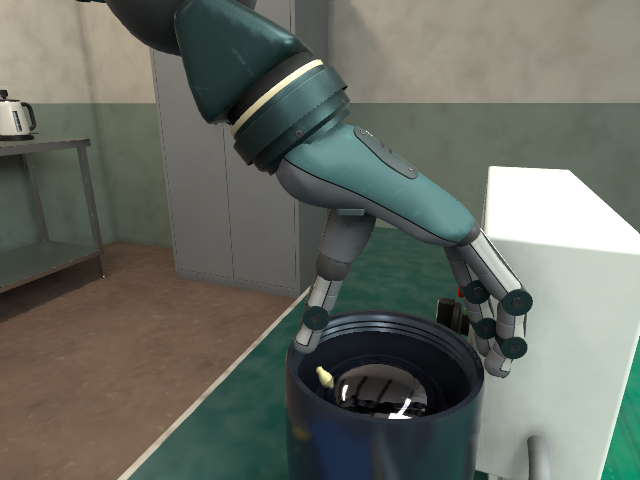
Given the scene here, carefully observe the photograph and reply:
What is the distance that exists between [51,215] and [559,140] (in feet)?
10.663

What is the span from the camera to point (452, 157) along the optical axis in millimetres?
2340

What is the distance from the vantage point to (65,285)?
2.653 meters

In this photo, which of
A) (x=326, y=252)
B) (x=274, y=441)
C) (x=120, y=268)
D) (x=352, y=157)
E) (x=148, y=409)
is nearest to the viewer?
(x=352, y=157)

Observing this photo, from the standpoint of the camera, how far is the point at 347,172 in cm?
20.1

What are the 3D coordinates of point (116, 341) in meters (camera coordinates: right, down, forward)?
(-0.991, 0.494, 2.030)

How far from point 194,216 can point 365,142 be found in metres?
2.489

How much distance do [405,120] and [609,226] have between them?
2203mm

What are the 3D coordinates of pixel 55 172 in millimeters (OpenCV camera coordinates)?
(-1869, -477, 2947)

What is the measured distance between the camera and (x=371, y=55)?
234.4cm

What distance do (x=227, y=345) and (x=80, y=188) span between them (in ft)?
6.544

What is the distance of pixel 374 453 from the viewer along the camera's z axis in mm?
226

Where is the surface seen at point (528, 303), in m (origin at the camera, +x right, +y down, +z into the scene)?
(0.115, 0.035, 0.230)

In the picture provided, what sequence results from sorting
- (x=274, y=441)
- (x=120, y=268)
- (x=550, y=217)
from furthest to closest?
(x=120, y=268), (x=274, y=441), (x=550, y=217)

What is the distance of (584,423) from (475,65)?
2.234m

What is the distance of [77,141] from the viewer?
2.426m

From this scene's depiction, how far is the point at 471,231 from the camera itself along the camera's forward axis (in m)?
0.222

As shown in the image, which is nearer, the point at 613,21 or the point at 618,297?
the point at 618,297

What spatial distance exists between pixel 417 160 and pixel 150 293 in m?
1.785

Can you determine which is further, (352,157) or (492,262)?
(492,262)

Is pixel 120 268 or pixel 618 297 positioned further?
pixel 120 268

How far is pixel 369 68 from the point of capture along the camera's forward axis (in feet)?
7.769

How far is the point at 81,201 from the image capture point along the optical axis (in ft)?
10.385
